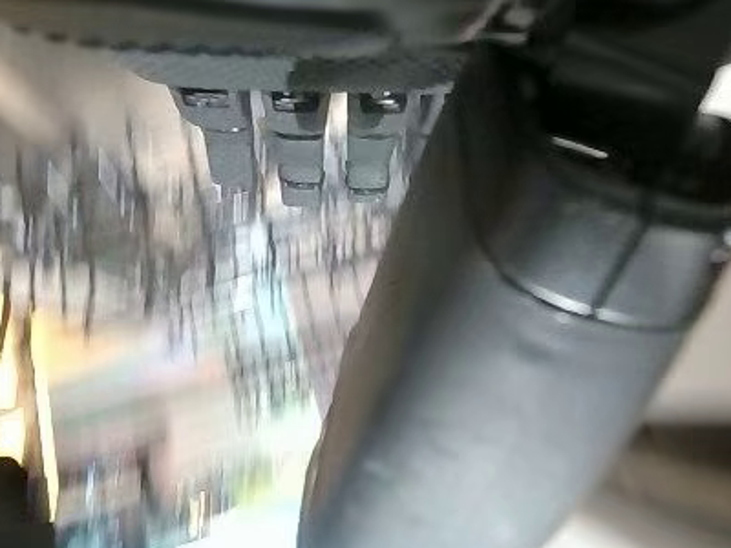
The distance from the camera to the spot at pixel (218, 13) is 6 centimetres.
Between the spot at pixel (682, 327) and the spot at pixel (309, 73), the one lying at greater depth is the spot at pixel (309, 73).
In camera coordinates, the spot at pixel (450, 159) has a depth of 6 centimetres.
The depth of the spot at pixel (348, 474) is 9 centimetres.
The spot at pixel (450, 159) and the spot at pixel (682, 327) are 3 centimetres apart.
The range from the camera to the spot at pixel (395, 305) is 7 centimetres.
